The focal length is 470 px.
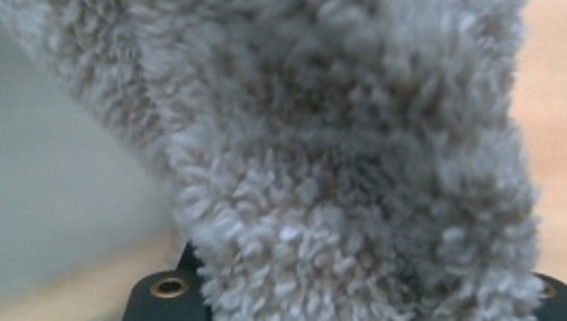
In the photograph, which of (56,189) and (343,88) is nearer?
(343,88)

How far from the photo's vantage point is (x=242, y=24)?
0.066 meters

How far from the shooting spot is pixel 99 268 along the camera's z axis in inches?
6.30

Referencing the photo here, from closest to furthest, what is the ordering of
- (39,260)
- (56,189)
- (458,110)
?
(458,110) → (39,260) → (56,189)

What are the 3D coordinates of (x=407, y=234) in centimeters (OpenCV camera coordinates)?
(1.8, 1.1, 6.6)

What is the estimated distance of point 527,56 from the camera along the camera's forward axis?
24.4cm

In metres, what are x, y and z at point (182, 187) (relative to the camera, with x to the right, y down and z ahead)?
(-0.016, 0.004, 0.074)

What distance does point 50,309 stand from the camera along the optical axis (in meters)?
0.149

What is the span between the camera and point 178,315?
2.60 inches

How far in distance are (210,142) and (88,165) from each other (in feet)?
0.458

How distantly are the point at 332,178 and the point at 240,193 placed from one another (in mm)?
14

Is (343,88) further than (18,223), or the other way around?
(18,223)

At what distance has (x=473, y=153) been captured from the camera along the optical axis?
61mm

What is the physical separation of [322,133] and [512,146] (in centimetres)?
2.6

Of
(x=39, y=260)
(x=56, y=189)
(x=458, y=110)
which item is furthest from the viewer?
(x=56, y=189)

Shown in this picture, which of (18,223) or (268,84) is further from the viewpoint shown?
(18,223)

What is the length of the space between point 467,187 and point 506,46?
21 mm

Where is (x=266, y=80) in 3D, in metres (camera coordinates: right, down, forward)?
(-0.002, -0.011, 0.068)

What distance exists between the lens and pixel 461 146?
6.1 centimetres

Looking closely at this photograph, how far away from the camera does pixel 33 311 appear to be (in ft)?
0.489

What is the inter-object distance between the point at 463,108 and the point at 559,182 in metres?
0.152

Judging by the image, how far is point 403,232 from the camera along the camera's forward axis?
0.217 ft
